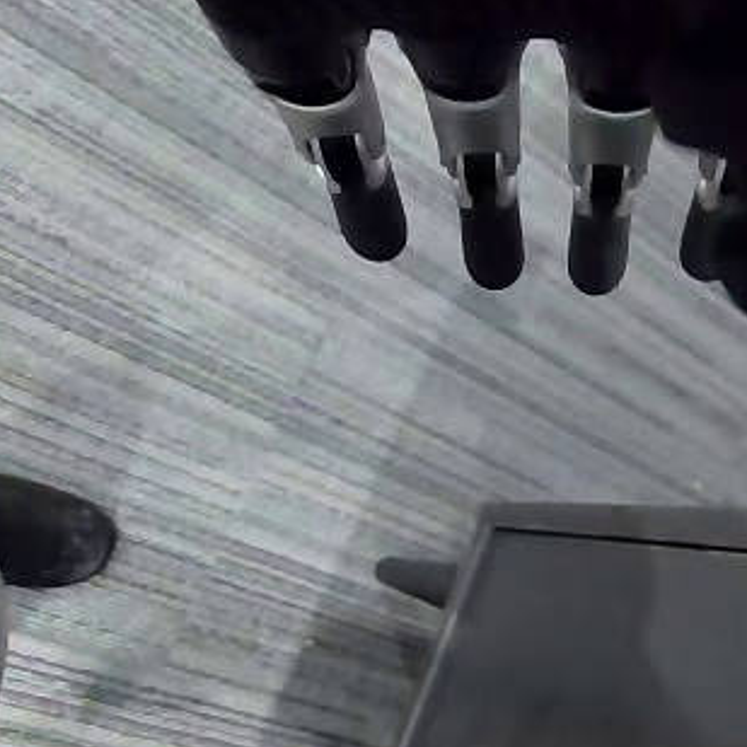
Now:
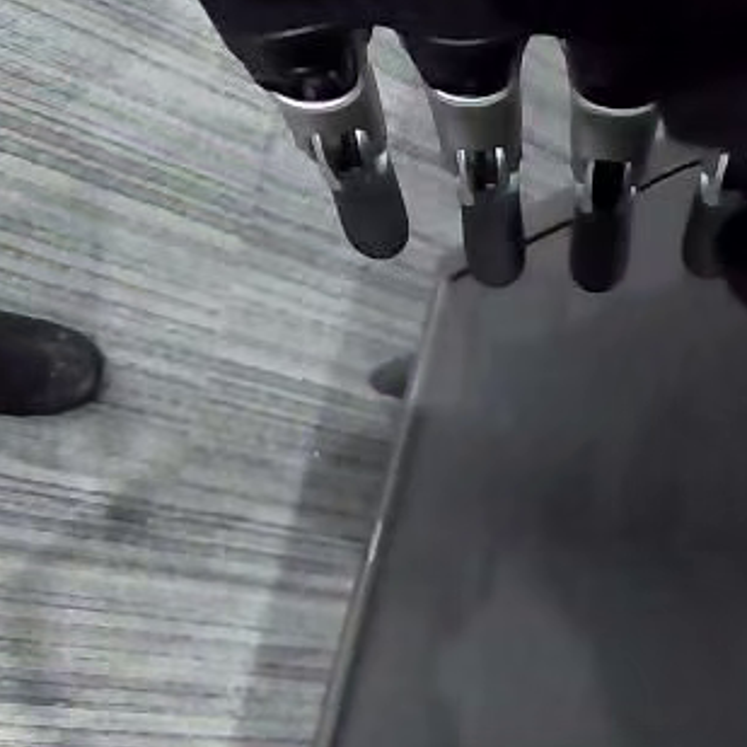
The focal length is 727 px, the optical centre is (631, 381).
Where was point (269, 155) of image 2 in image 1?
[317, 354]
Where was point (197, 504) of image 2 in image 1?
[178, 687]
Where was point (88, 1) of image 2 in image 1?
[177, 202]
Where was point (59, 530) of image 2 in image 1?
[33, 708]
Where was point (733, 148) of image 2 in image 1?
on the gripper
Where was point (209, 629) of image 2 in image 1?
out of view
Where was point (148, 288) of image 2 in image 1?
[176, 467]
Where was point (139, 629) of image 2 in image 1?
out of view
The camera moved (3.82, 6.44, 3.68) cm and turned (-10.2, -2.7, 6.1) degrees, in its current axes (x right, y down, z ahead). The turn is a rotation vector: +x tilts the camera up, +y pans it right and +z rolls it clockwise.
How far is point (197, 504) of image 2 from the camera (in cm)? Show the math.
Same point in image 1: (178, 687)
Lens distortion: small
Corrected for the turn = (178, 687) rotated by (10.2, 2.7, -6.1) degrees = (274, 578)
Shift in x = 274 - 197 = 77 px
Pixels from centre = 274 - 631 = -357 px
Depth = (focal length * move right - pixels from centre * move ahead) / shift = (727 * 3.82 - (-357) * 3.68) / 77 = (2777.14 - (-1313.76)) / 77 = 4090.9 / 77 = 53.1 cm
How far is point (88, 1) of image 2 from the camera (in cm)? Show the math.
Same point in image 1: (177, 202)
Lens distortion: small
Corrected for the turn = (177, 202) rotated by (10.2, 2.7, -6.1) degrees = (176, 115)
Shift in y = 115 - 1 = 114 px
Pixels from centre = 115 - 381 = -266 px
Depth = (focal length * move down - pixels from centre * move ahead) / shift = (727 * 6.44 - (-266) * 3.68) / 114 = (4681.88 - (-978.88)) / 114 = 5660.76 / 114 = 49.7 cm
